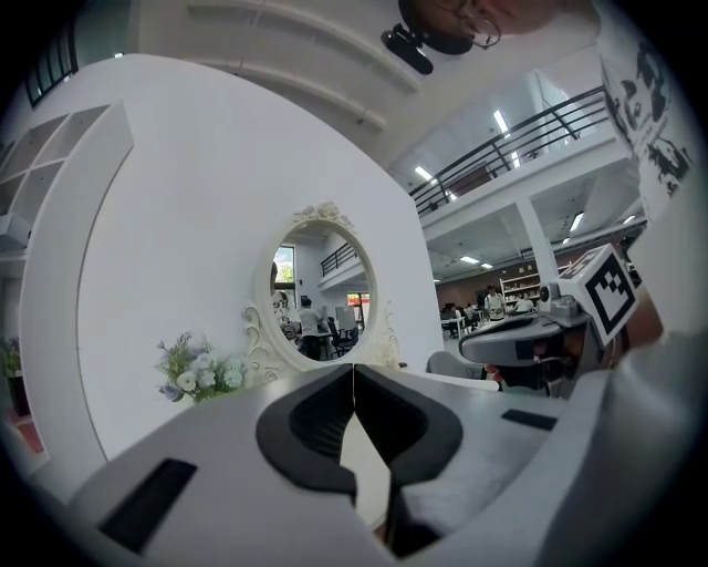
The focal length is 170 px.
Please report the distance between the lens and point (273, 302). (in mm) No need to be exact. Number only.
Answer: 517
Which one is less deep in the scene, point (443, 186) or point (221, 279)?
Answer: point (221, 279)
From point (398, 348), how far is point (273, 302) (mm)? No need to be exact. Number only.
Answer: 628
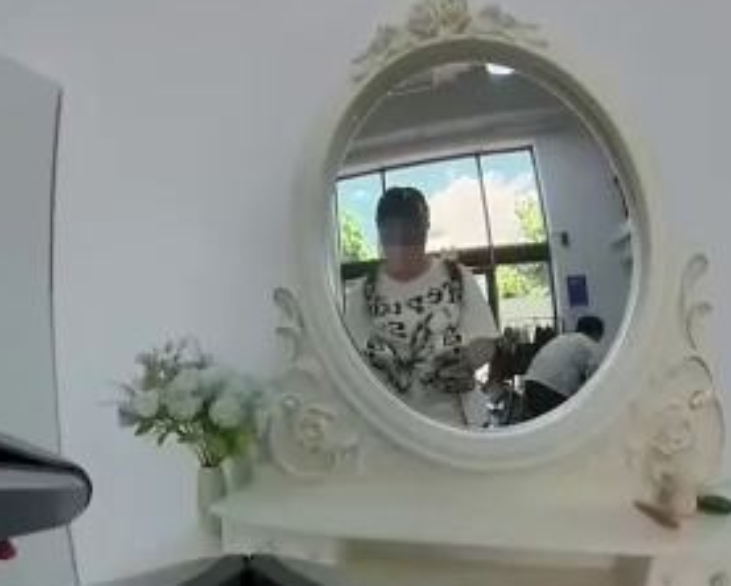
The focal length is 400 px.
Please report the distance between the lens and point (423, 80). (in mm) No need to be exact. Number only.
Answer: 652
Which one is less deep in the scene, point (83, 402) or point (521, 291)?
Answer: point (521, 291)
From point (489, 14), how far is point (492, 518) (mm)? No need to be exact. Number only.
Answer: 713
